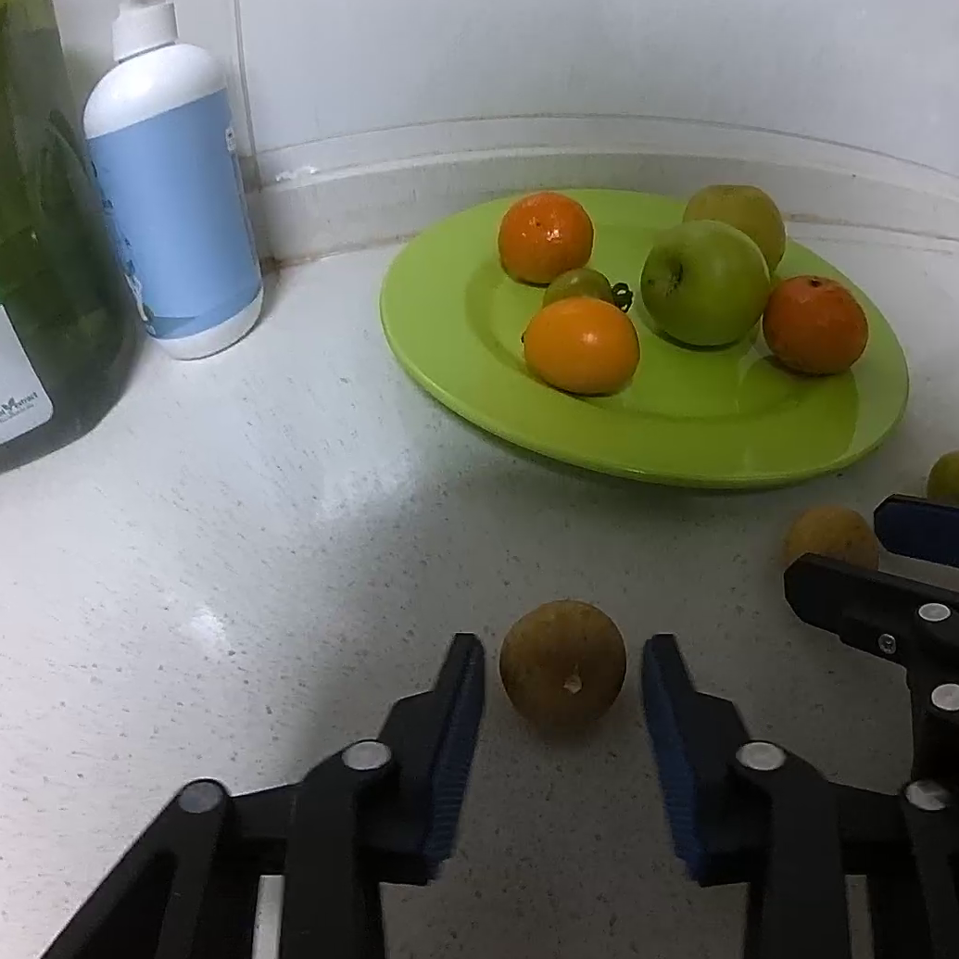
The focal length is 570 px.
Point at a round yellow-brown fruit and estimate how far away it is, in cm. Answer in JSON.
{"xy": [563, 675], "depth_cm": 11.1}
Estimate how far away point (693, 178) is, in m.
0.30
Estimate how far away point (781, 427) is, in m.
0.18
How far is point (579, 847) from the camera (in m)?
0.11
